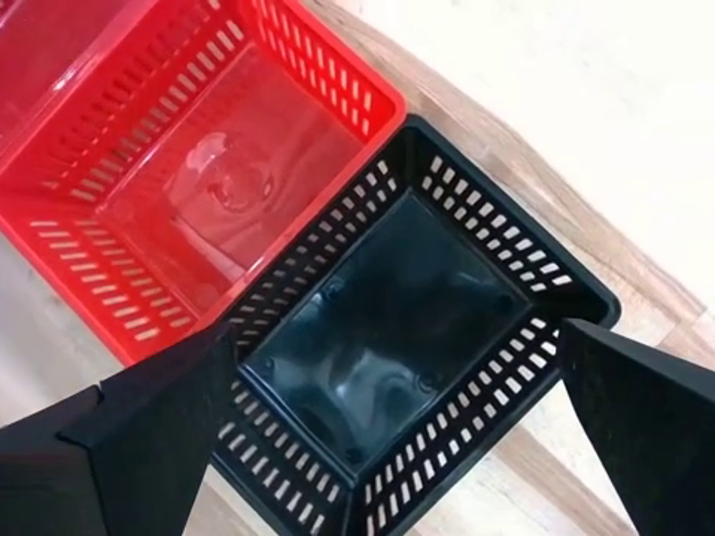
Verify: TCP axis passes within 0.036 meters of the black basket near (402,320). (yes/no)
no
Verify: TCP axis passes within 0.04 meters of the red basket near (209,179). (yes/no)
no
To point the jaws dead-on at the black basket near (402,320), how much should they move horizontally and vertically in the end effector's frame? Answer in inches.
0.4 inches to the right, 2.0 inches down
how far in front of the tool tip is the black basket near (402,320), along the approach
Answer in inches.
4.6 inches
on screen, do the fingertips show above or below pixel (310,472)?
above
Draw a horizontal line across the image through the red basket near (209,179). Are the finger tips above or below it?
below
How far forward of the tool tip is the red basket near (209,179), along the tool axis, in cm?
15.2 centimeters
